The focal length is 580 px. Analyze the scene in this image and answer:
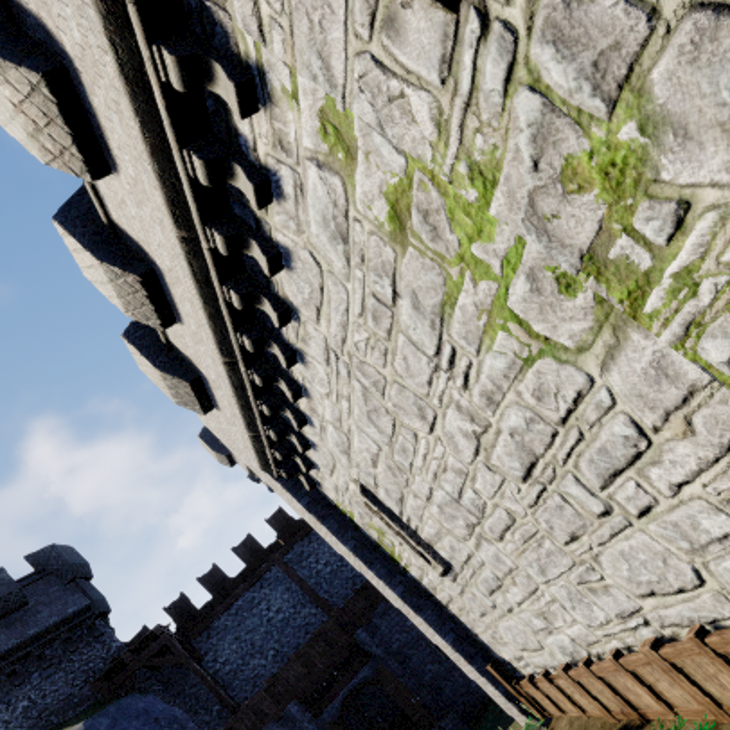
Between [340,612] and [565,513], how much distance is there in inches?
611

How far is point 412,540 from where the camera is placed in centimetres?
998

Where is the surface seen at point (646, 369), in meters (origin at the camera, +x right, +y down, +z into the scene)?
(1.98, 0.04, 3.85)

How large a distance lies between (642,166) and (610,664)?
20.9 feet

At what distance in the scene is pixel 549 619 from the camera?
25.8 feet

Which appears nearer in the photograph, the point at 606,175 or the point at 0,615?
the point at 606,175

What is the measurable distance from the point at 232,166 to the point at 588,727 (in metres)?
9.53

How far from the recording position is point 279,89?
5.26 meters

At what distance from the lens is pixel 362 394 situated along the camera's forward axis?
25.9 ft

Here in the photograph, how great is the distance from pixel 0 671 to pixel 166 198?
22.5 meters

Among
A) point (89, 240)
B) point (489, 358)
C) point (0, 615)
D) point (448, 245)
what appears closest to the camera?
point (448, 245)

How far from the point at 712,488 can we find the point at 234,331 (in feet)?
22.4

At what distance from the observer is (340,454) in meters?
10.3

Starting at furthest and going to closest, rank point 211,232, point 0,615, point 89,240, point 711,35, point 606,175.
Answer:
point 0,615, point 89,240, point 211,232, point 606,175, point 711,35

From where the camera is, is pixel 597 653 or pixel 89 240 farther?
pixel 89 240

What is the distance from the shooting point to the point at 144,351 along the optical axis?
12284 millimetres

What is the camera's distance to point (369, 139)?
474cm

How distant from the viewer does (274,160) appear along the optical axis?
6.01 m

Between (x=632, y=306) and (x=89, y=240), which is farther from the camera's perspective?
(x=89, y=240)

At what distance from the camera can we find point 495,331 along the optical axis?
4910 mm

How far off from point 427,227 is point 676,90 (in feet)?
7.47

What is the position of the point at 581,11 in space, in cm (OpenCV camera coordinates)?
(106, -168, 293)

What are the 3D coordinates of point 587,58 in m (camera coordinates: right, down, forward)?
(1.14, -1.52, 3.03)
